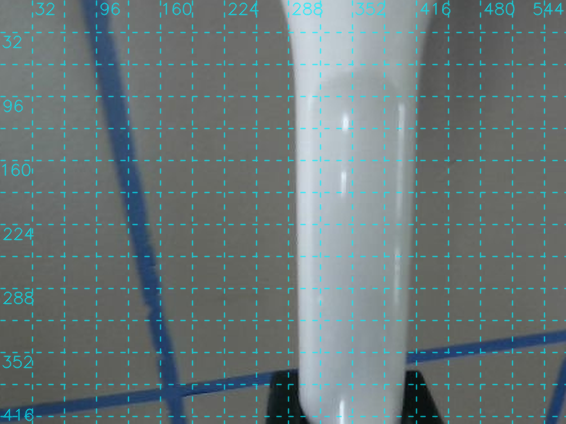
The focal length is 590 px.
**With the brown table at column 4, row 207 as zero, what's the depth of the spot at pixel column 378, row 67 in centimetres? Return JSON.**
{"result_cm": -14.9}

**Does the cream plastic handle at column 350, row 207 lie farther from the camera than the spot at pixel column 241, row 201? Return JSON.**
{"result": false}

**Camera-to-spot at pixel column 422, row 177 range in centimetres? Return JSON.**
{"result_cm": 28.6}

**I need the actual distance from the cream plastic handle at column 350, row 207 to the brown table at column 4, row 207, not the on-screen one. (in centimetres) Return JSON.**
{"result_cm": 20.0}

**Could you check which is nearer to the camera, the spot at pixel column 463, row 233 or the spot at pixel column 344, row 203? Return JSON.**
{"result": "spot at pixel column 344, row 203"}

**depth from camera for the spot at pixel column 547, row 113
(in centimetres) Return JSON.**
{"result_cm": 27.4}

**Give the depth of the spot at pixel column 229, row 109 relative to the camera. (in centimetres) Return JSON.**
{"result_cm": 25.7}

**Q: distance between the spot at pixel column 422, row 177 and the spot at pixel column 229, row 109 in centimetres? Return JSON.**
{"result_cm": 9.9}

